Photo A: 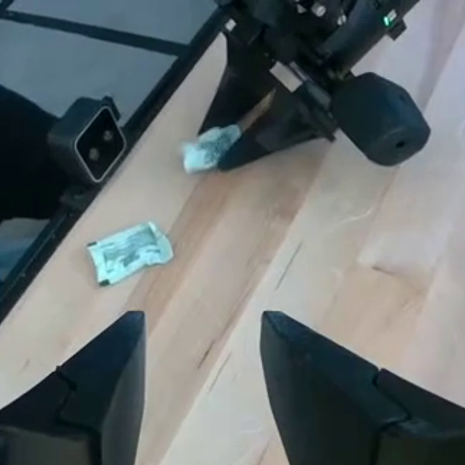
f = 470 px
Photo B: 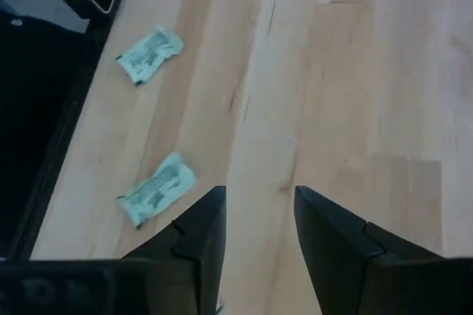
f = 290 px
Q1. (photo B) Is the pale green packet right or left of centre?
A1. left

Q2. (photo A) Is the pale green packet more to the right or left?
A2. left

